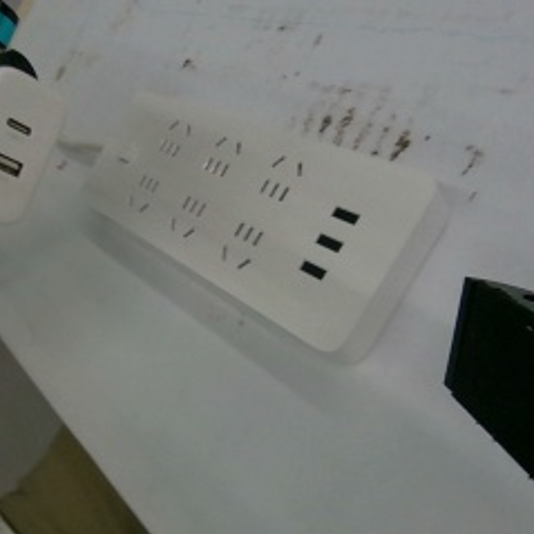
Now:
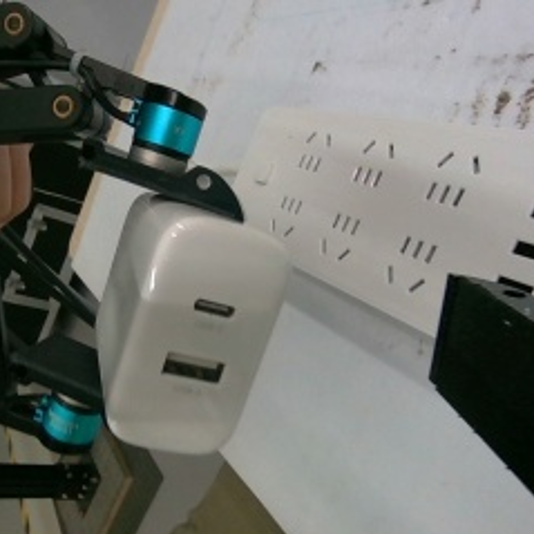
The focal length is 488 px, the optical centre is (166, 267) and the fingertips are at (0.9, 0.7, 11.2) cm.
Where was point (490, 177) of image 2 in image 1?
[308, 181]
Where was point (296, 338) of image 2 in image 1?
[139, 307]
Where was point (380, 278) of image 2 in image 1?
[216, 256]
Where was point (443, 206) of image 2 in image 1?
[271, 200]
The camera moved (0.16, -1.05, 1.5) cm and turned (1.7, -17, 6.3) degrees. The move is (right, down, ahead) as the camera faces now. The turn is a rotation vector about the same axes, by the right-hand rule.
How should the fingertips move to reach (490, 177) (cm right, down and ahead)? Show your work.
In image 1: (308, 181)
Lens distortion: small, but the point shifts too little to triangulate reliably
Depth ~ 18.8 cm
Right of the camera = (x - centre x) * depth / focal length = (490 - 166) * 18.8 / 488 = 12.5 cm
Down from the camera = (y - centre y) * depth / focal length = (177 - 267) * 18.8 / 488 = -3.5 cm
Offset = (right, down, depth) - fingertips = (12.5, -3.5, 18.8) - (0.9, 0.7, 11.2) = (11.6, -4.2, 7.6) cm
Between the fingers? no
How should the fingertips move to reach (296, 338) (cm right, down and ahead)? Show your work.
In image 1: (139, 307)
Lens distortion: small
Without the rotation = (139, 307) rotated by (-1.7, 17, -6.3) degrees = (292, 318)
Disparity in y = 318 - 338 = -20 px
Pixels from centre = 318 - 267 = 51 px
Depth = (focal length * move down - pixels from centre * move ahead) / disparity = (488 * (-1.05) - 51 * 1.5) / (-20) = (-512.4 - 76.5) / (-20) = -588.9 / (-20) = 29.4 cm
Right of the camera = (x - centre x) * depth / focal length = (296 - 166) * 29.4 / 488 = 7.8 cm
Down from the camera = (y - centre y) * depth / focal length = (338 - 267) * 29.4 / 488 = 4.3 cm
Offset = (right, down, depth) - fingertips = (7.8, 4.3, 29.4) - (0.9, 0.7, 11.2) = (6.9, 3.6, 18.2) cm
Between the fingers? no
